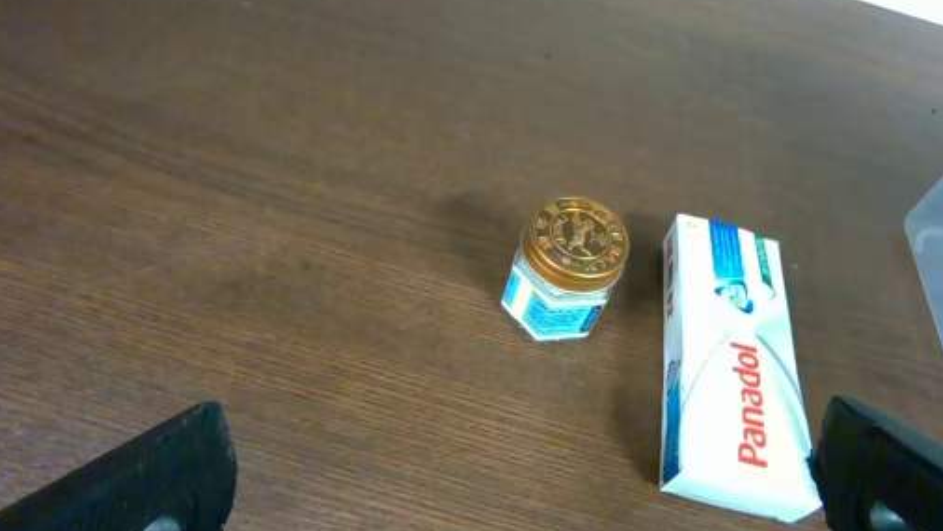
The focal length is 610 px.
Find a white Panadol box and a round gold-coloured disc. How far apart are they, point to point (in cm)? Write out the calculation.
White Panadol box: pixel (735, 420), depth ≈ 21.6 cm
Round gold-coloured disc: pixel (576, 237), depth ≈ 22.4 cm
Gap across the image ≈ 8.6 cm
Depth gap = 22.4 - 21.6 = 0.8 cm
Total distance = √(gap across the image² + depth gap²) = √(8.6² + 0.8²) = 8.6 cm
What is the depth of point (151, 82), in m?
0.30
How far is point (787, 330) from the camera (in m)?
0.25
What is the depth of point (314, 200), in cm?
27.7
